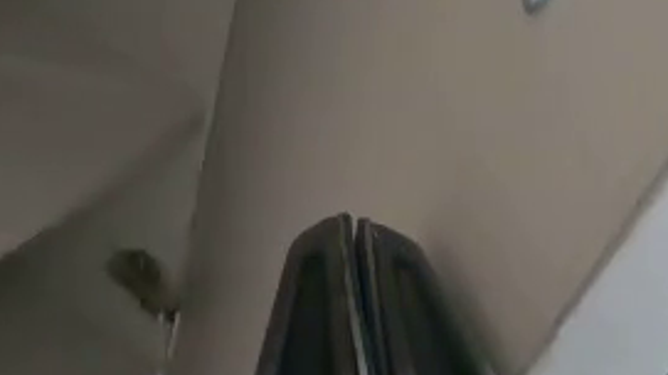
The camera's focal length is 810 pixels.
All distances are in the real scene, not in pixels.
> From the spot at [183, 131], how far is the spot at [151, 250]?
11.5cm
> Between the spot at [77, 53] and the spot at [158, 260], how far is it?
15.4cm
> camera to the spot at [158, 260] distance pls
56.2cm
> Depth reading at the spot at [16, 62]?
46.1cm
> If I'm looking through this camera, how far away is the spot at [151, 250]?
55.9cm
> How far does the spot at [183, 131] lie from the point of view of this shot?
48.2cm
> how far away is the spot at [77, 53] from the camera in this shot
48.8cm
